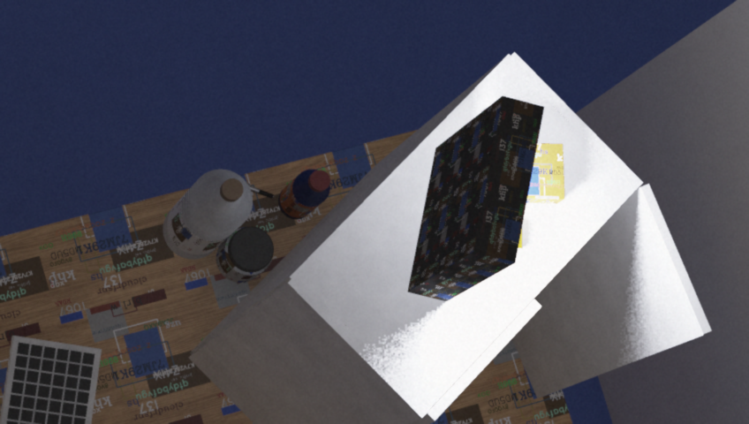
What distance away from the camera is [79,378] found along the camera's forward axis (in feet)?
12.071

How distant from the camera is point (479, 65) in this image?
4595 mm

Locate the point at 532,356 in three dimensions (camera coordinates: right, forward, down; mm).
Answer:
(236, 3811, 216)

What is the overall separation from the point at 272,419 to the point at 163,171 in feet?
2.889

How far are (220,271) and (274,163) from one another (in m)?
0.722

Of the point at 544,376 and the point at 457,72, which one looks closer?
the point at 544,376

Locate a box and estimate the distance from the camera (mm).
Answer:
(476, 200), 2895 mm

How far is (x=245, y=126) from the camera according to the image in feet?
14.651

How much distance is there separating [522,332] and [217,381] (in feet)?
1.526

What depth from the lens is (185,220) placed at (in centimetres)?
360.0

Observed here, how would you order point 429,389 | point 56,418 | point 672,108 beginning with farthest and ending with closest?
point 672,108, point 56,418, point 429,389

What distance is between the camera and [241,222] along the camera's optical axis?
355.1cm

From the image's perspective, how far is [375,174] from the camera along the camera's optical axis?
354.2 cm

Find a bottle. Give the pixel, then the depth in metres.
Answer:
[208,214], 3.526 metres

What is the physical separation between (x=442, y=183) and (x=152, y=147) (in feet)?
4.655

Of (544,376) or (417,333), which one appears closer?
(417,333)

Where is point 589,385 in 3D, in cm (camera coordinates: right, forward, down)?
(38.2, 453.3, 30.8)

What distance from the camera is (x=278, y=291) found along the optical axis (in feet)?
10.318

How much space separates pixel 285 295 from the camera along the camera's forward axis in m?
3.134
